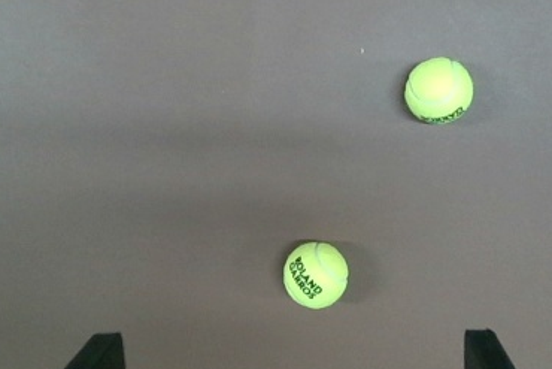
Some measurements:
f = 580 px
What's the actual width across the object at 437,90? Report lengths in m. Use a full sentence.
To grasp the object at 437,90, the gripper must open about 0.068 metres.
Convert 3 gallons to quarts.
12 quarts
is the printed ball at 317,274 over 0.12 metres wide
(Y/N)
N
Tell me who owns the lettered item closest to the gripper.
I can't tell who owns it from the photo.
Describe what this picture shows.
Two yellow-green tennis balls with dark lettering rest on a plain greyish-brown surface, with two dark gripper tips at the bottom edge.
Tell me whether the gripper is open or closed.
The gripper is open, with its two tips well apart.
